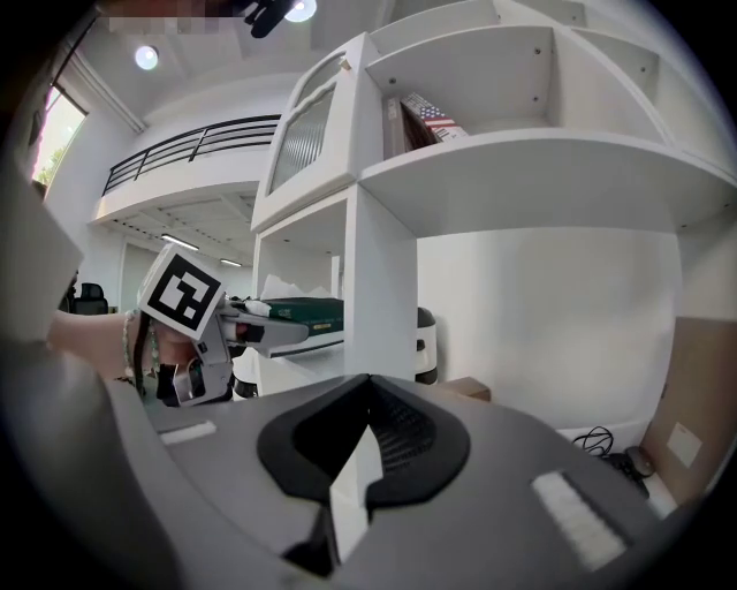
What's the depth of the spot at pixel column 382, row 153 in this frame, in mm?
235 millimetres.

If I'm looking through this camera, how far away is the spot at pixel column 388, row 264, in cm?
24.9 centimetres.

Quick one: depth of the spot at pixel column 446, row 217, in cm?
27.1 centimetres.

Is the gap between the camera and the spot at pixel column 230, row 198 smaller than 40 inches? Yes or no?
No.

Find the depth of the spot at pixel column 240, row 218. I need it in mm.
2593 millimetres.

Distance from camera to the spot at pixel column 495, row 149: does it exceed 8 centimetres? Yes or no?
Yes.

